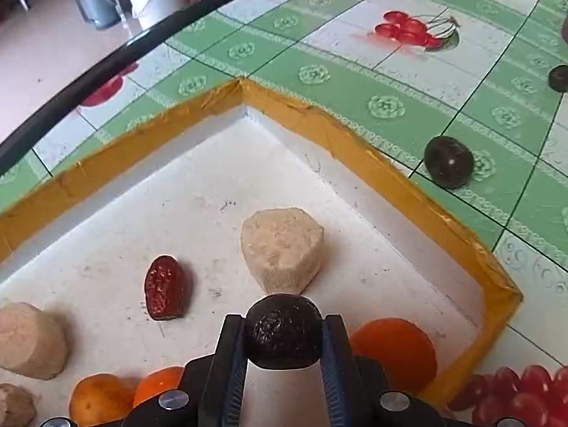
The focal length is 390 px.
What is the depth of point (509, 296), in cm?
11.7
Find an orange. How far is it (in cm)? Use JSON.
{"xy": [399, 351], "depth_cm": 12.5}
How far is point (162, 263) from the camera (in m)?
0.172
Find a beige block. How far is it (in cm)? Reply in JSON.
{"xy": [282, 250], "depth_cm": 14.9}
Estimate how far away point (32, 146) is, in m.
0.260
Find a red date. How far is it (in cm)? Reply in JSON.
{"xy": [168, 288], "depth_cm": 16.6}
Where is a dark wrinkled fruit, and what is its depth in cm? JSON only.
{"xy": [285, 332], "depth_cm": 11.5}
